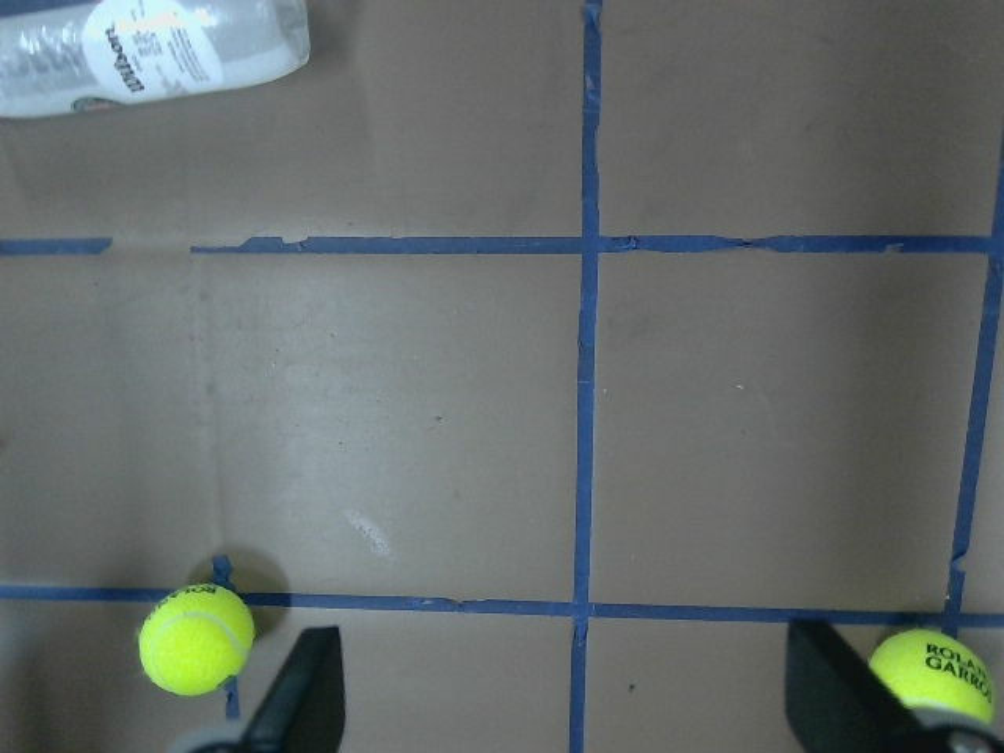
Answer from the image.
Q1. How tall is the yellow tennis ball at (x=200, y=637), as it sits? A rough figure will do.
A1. 7 cm

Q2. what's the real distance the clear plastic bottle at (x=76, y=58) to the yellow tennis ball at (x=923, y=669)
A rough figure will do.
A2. 59 cm

